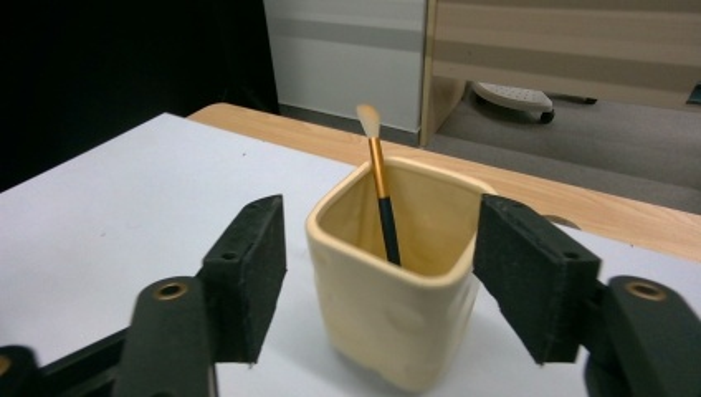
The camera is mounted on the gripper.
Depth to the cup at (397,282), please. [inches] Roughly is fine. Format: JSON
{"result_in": 6}
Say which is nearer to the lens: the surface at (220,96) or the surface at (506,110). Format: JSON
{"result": "surface at (220,96)"}
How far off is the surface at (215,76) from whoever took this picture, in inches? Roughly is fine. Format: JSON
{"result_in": 55}
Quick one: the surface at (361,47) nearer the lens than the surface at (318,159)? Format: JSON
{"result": false}
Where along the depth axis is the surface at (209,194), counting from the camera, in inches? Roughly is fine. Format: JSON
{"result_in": 15}
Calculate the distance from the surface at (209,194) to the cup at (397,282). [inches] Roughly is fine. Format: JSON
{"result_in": 11}
